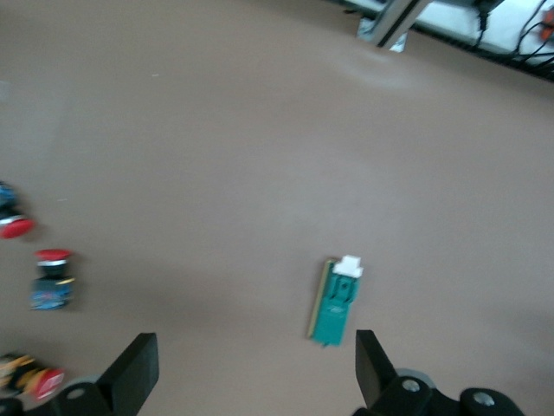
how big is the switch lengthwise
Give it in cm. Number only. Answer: 13.6
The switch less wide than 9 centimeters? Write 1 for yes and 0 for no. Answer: 1
